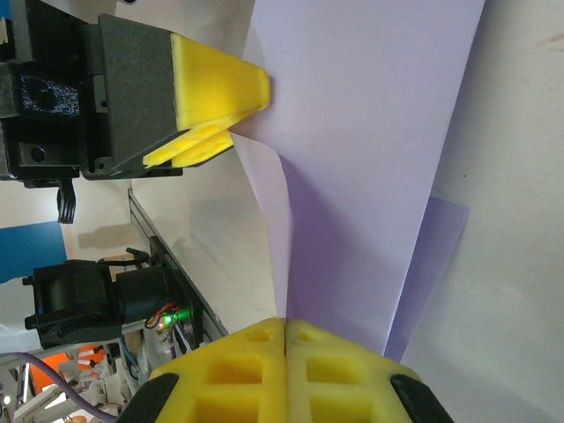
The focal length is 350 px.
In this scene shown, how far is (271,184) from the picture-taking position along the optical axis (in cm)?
14.7

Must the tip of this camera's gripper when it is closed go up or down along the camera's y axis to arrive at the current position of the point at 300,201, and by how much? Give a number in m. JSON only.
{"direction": "up", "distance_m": 0.038}

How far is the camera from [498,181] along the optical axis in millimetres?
93

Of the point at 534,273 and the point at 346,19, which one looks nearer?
the point at 534,273

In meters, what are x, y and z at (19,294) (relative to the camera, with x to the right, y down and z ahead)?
(-0.261, 0.084, 0.344)

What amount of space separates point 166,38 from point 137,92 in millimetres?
23

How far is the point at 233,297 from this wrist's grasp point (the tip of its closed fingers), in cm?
19.4

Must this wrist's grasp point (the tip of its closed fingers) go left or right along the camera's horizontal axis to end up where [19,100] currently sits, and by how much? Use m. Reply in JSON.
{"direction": "left", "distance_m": 0.097}

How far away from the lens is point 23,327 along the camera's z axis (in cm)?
32.8

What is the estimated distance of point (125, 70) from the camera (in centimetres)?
13.2

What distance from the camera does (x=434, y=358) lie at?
11.9 cm

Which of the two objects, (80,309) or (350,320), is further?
(80,309)

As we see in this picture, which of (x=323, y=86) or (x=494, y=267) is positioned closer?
(x=494, y=267)

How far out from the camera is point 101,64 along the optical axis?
0.463 ft

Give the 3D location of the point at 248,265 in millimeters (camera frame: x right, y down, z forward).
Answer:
(-22, 38, 243)

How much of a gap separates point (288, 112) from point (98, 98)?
0.079 meters

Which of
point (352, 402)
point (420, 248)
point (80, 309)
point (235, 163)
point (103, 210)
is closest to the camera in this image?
point (352, 402)

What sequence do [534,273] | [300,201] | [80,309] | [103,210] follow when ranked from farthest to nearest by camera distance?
1. [103,210]
2. [80,309]
3. [300,201]
4. [534,273]

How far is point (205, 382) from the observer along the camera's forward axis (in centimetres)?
6.3

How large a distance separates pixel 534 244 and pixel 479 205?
0.017 meters

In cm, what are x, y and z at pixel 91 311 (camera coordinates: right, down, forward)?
(-19.6, 10.4, 35.6)

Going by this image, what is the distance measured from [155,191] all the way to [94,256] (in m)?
0.306

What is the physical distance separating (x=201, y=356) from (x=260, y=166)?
0.095 m

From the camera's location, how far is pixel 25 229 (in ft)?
1.972

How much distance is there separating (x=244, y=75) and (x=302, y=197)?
5.4cm

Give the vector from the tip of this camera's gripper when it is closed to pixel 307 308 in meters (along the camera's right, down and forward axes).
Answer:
(0.010, 0.007, 0.052)

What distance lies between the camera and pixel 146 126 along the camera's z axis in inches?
5.20
